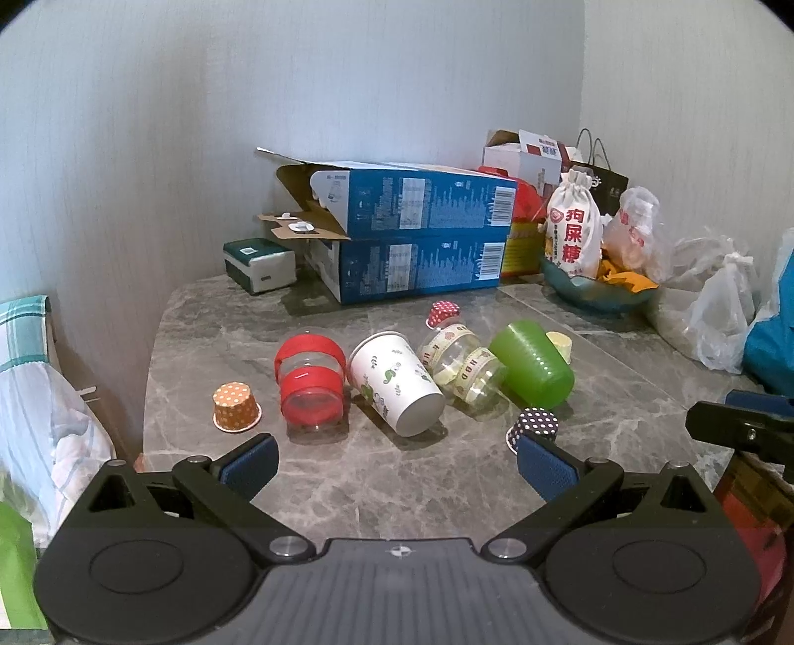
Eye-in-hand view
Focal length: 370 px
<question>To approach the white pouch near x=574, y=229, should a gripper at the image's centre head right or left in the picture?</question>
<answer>right</answer>
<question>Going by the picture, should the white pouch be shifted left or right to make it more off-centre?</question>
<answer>right</answer>
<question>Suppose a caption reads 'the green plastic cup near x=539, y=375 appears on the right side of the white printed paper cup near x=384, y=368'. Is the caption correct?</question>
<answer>yes</answer>
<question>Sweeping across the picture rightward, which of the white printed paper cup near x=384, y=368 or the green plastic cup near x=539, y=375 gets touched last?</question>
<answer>the green plastic cup</answer>
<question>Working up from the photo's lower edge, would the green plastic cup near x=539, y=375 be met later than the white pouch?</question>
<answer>no</answer>
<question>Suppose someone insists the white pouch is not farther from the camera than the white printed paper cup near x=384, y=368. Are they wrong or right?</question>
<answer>wrong</answer>
